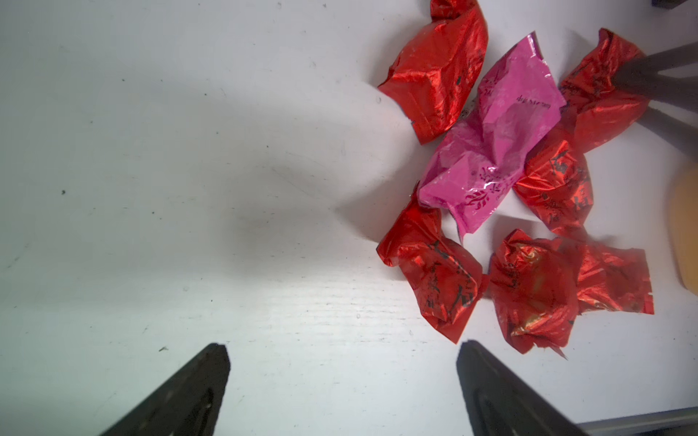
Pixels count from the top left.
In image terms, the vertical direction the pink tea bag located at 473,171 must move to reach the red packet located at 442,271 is down.
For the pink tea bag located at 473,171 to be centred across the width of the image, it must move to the left.
